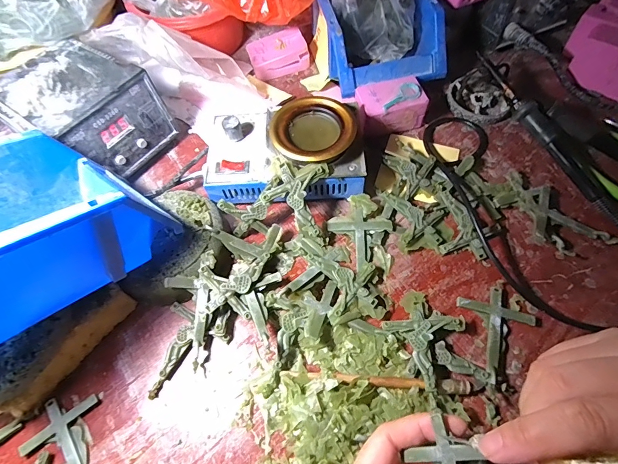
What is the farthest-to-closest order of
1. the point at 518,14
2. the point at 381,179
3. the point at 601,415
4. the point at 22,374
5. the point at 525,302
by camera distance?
1. the point at 518,14
2. the point at 381,179
3. the point at 525,302
4. the point at 22,374
5. the point at 601,415

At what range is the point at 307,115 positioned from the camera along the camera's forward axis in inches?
13.73

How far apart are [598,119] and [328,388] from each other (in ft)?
1.31

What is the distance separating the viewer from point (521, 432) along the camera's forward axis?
0.16 m

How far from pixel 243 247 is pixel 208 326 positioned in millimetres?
73

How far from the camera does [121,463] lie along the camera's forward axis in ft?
0.87

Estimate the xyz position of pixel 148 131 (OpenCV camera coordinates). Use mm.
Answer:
(-167, -104, 375)

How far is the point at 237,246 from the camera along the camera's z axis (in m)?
0.32

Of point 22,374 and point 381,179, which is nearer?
point 22,374

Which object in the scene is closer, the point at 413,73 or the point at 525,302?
the point at 525,302

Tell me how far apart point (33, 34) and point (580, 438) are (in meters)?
0.53

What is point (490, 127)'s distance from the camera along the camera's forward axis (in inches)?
15.71

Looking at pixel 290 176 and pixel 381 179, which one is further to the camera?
pixel 381 179

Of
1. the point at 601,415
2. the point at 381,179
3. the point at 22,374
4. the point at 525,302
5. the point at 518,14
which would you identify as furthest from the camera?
the point at 518,14

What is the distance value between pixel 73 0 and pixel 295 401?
17.33 inches

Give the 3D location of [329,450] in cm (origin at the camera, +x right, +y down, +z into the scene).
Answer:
(1.4, 15.4, 25.3)

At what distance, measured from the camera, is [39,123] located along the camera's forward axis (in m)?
0.31

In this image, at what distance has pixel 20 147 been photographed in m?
0.28

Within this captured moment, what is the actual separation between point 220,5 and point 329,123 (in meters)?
0.19

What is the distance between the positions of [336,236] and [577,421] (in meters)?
0.23

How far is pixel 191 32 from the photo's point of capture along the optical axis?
0.42 metres

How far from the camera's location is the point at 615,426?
146mm

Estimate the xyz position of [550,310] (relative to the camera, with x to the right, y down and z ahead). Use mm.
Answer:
(199, 65, 297)
